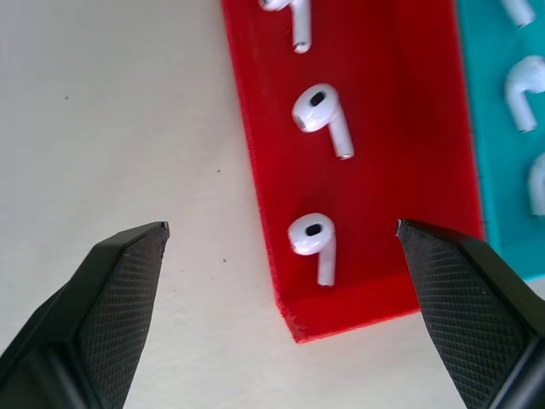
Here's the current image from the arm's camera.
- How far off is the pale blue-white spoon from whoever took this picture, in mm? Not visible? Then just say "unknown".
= unknown
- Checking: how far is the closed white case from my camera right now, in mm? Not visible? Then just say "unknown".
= unknown
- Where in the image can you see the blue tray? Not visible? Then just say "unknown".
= [502, 112]
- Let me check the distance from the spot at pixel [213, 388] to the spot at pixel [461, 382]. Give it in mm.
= 125
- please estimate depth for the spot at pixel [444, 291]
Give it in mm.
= 79
